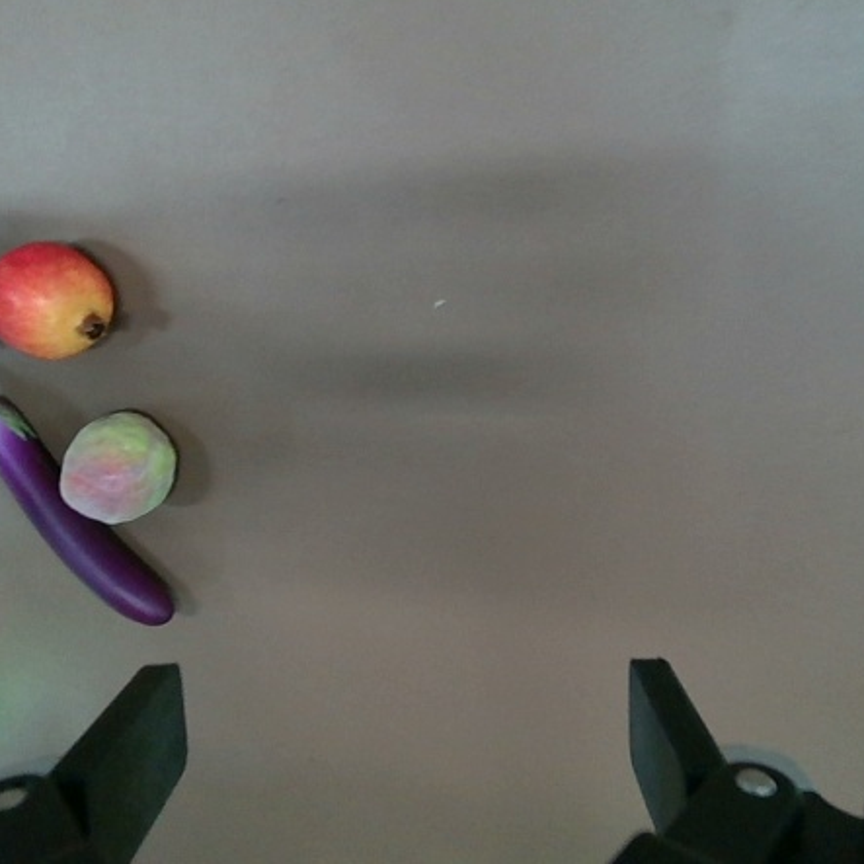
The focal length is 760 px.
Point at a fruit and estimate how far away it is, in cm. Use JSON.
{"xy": [47, 299], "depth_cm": 47.7}
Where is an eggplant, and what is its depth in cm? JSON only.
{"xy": [86, 543], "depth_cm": 57.8}
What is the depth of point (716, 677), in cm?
49.7
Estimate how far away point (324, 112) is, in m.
0.45
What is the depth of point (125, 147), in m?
0.49
